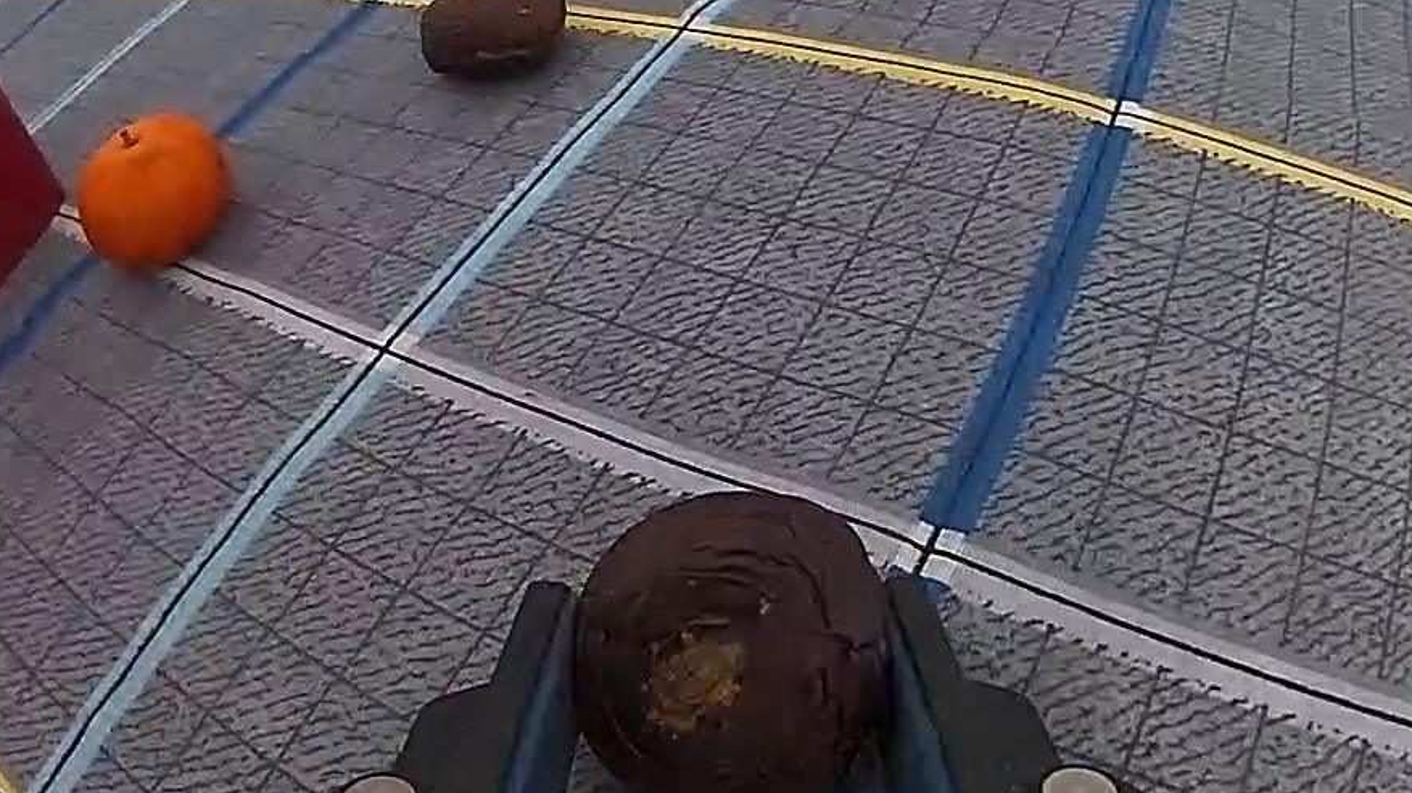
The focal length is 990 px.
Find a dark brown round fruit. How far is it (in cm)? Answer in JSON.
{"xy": [726, 676], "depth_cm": 9.9}
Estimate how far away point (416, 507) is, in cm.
15.2
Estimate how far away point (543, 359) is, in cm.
16.9
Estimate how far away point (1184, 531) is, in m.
0.131
